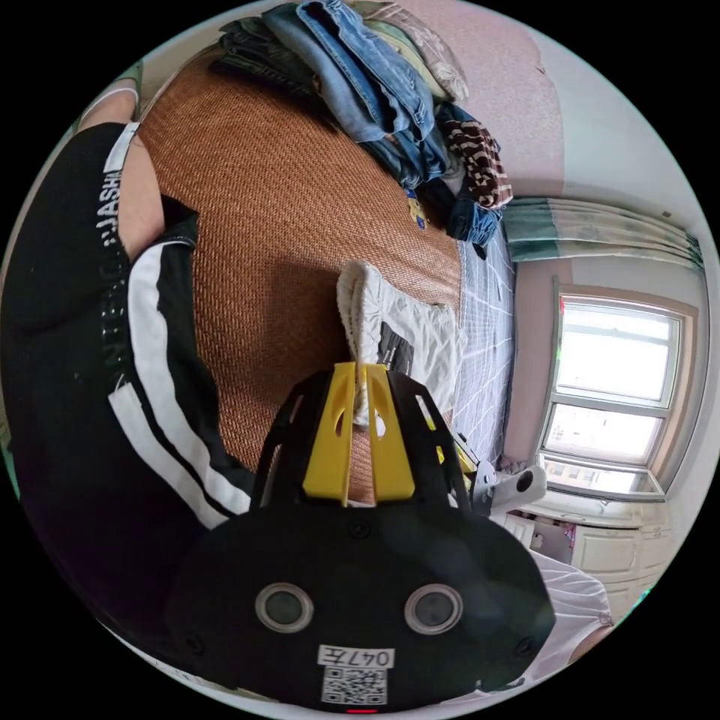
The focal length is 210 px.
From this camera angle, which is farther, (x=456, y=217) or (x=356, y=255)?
(x=456, y=217)

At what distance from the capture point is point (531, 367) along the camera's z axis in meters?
2.972

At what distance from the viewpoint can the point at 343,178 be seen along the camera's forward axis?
34.1 cm

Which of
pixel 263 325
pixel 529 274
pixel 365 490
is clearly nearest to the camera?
pixel 263 325

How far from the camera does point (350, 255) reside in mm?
402

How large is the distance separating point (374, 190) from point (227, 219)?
0.369 m

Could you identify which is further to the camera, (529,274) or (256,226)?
(529,274)

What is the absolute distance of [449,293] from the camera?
81.5cm

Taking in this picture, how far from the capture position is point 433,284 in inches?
27.22

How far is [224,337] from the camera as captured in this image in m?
0.259

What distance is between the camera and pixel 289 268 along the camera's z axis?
1.024 feet

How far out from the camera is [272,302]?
302mm

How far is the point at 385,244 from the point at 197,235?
412mm

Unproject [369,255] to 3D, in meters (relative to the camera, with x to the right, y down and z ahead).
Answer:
(0.017, -0.250, 0.443)

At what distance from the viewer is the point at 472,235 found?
654 millimetres

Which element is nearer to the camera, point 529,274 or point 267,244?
point 267,244

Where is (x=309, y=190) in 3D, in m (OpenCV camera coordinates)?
(-0.095, -0.317, 0.297)

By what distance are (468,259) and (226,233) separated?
44.37 inches

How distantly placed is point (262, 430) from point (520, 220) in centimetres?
354.1

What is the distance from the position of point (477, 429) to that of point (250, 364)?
2035 mm

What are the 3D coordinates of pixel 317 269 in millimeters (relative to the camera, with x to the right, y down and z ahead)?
(-79, -171, 351)

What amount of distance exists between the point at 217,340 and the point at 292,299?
0.446 ft

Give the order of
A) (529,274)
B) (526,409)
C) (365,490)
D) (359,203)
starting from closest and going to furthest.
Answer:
(359,203) → (365,490) → (529,274) → (526,409)
